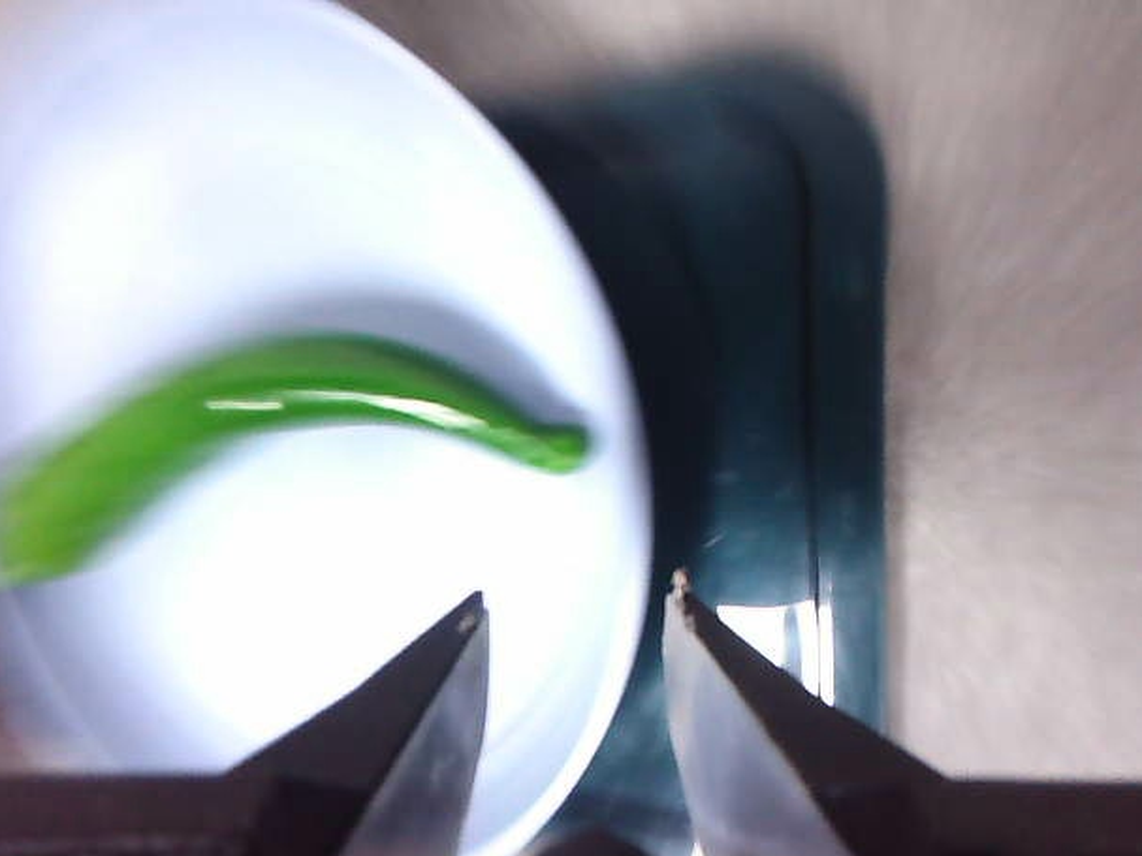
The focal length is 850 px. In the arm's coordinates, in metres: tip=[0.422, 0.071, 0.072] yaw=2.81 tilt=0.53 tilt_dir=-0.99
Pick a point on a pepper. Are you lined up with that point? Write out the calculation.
Pepper: at (78, 493)
Spot straight below the gripper: (694, 582)
Gap right in the image: about -0.142 m
Gap up in the image: about 0.013 m
Image right, in the arm's axes = (cos(yaw), sin(yaw)) = (cos(2.81), sin(2.81)) = (-0.946, 0.326)
Image up, in the arm's axes = (-sin(yaw), cos(yaw)) = (-0.326, -0.946)
Move = gap right * image right + gap up * image up = -0.142 * (-0.946, 0.326) + 0.013 * (-0.326, -0.946) = (0.130, -0.059) m
Goal = tip + move = (0.422, 0.071) + (0.130, -0.059) = (0.552, 0.012) m
Length of the move = sqrt(0.130^2 + (-0.059)^2) = 0.143 m
Lined up (within 0.02 m)? 0.143 >= 0.02, so no
